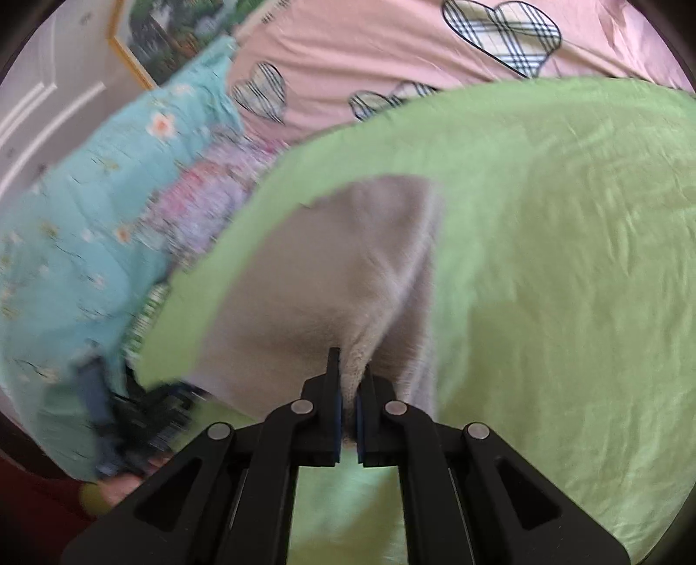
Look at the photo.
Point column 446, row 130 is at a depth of 35 cm.
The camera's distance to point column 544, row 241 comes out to 18 cm.
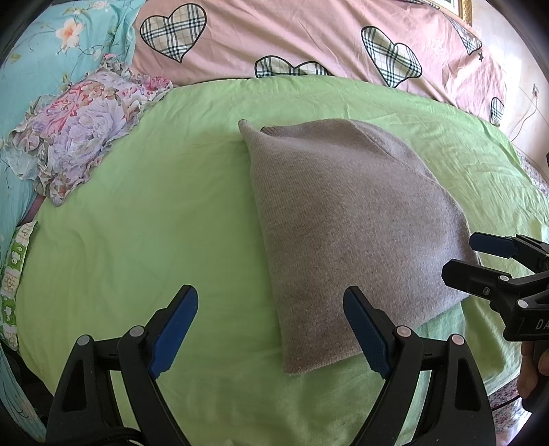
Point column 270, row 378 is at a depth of 13 cm.
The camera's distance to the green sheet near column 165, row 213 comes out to 23 cm.
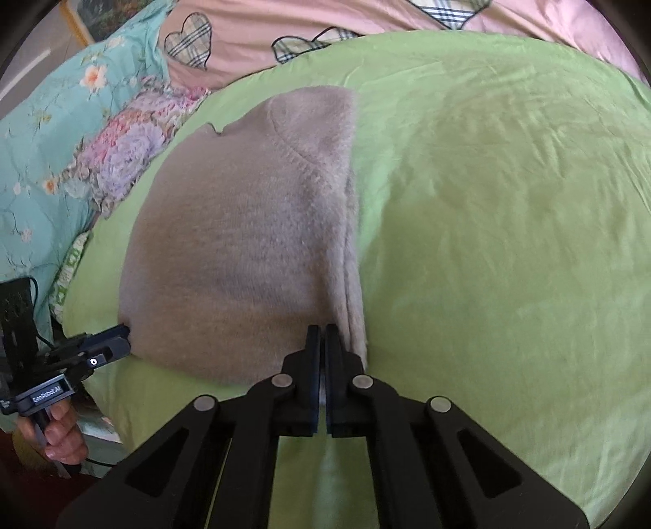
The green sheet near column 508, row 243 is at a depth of 11 cm.
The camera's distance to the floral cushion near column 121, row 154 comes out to 43 cm.
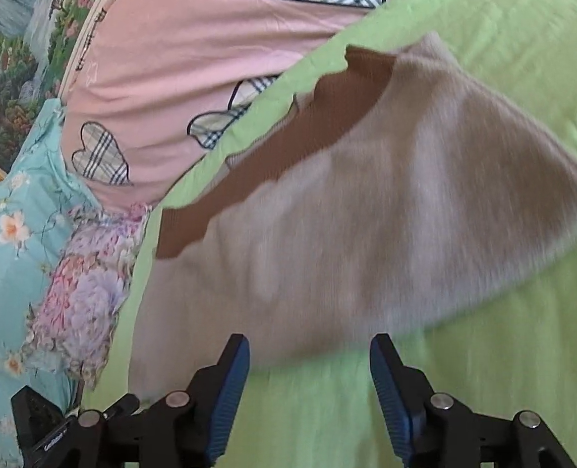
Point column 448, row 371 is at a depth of 11 cm.
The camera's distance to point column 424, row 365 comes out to 12 cm.
